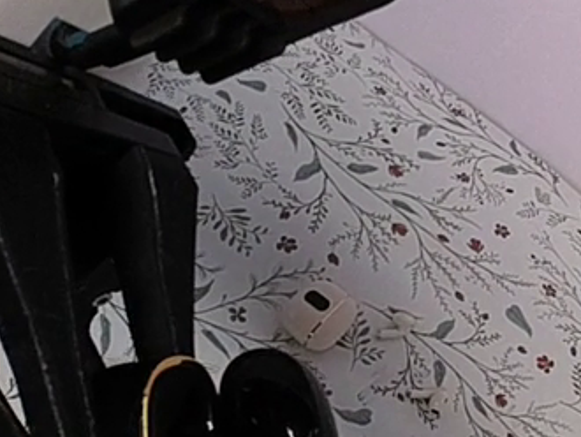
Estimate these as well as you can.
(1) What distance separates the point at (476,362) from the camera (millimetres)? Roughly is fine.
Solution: 444
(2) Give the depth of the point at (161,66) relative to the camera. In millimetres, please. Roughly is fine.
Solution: 607
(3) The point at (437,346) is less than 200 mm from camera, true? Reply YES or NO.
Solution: NO
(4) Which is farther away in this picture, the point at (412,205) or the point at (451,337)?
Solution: point at (412,205)
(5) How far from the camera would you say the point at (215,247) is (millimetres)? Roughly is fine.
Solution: 469
